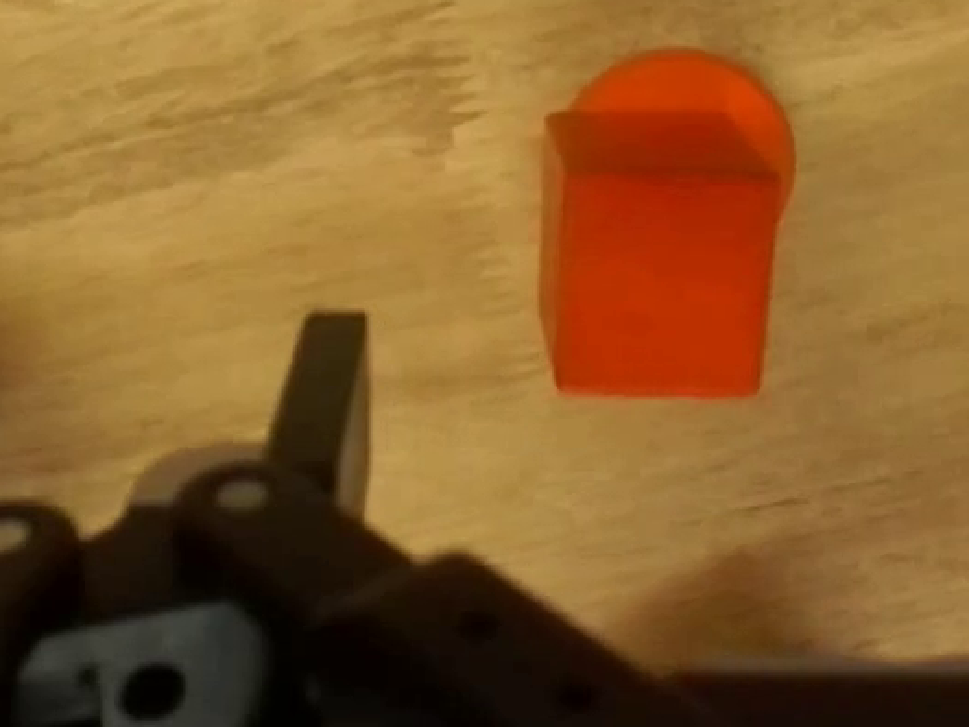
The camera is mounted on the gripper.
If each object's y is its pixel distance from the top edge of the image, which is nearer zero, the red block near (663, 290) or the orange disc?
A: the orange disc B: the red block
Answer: A
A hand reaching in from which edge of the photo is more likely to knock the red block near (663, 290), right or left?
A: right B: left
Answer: A
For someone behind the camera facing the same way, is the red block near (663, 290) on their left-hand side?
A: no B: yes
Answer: A
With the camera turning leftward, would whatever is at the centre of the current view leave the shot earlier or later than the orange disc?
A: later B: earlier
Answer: A
